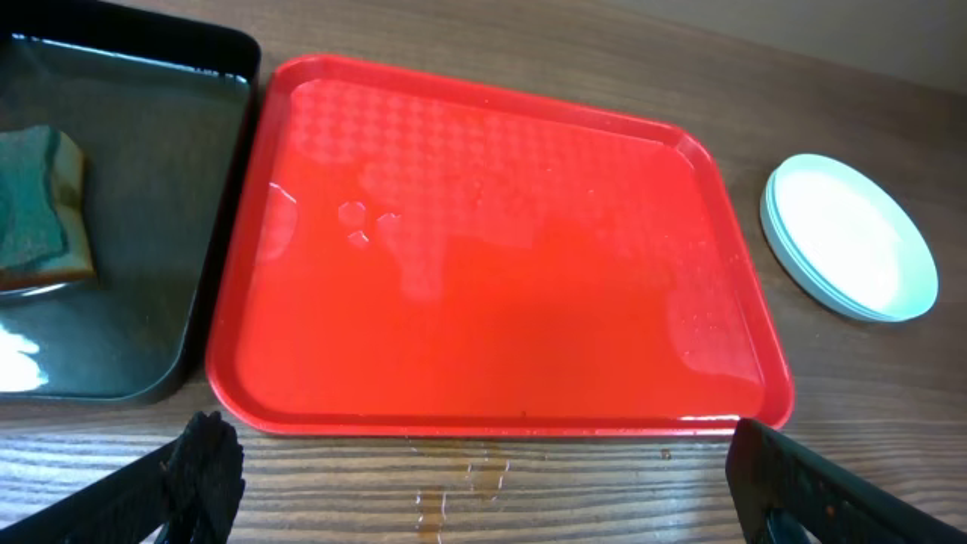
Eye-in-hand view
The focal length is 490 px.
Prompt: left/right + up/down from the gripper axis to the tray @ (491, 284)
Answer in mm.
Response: Move 5 mm to the right and 91 mm down.

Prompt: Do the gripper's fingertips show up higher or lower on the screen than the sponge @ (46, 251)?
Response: The gripper's fingertips are lower in the shot.

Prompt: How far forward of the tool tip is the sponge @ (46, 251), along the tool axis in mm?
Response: Still 161 mm.

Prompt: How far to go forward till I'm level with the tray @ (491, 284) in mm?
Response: Still 243 mm.

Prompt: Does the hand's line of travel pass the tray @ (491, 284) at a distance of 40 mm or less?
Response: No

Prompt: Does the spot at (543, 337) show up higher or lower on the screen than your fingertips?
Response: In the photo, the spot at (543, 337) appears higher than the fingertips.

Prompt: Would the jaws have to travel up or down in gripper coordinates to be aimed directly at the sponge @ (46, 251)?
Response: Move the gripper down.

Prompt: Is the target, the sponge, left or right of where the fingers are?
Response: Left, I think.

